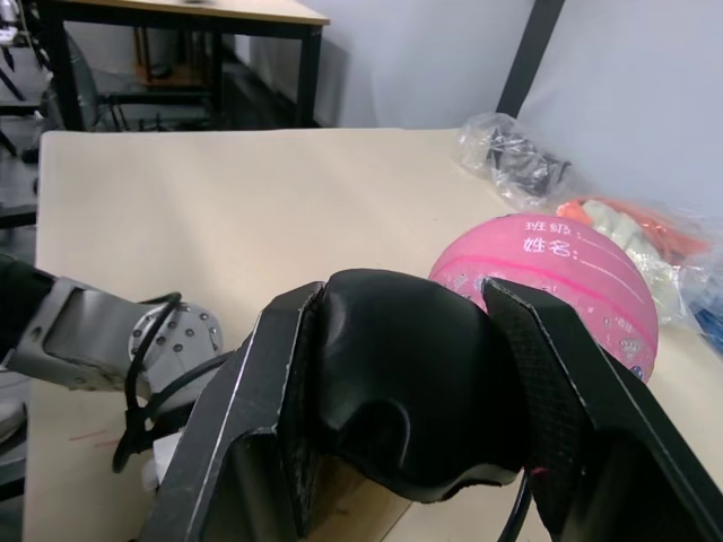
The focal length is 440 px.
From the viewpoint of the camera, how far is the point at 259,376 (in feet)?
0.208

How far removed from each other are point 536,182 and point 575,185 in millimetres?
89

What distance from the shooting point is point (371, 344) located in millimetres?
73

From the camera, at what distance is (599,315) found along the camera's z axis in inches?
10.59

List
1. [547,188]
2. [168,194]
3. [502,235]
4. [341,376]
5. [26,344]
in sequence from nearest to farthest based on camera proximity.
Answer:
[341,376]
[26,344]
[502,235]
[168,194]
[547,188]

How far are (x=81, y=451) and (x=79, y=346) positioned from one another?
0.090 metres

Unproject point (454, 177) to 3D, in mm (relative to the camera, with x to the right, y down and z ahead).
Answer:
(154, -150, 746)

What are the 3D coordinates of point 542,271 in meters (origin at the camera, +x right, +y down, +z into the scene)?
(0.113, 0.003, 0.278)

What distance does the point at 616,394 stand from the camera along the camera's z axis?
0.060 metres

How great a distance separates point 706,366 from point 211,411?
574 millimetres

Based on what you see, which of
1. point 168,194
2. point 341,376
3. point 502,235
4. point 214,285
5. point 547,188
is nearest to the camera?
point 341,376

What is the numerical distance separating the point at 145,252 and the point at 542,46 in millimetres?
905

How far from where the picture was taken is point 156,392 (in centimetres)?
25.0

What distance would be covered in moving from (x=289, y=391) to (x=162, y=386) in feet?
0.734

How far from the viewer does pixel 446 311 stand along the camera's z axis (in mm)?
83

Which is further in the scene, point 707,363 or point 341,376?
point 707,363

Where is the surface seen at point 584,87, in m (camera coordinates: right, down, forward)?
(0.442, -0.357, 0.878)

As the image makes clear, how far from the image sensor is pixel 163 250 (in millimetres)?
479

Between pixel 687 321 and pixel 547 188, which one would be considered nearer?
pixel 687 321

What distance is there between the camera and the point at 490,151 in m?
0.743

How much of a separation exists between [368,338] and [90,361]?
0.245m

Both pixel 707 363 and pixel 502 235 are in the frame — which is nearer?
pixel 502 235

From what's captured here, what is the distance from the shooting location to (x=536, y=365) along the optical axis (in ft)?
0.231
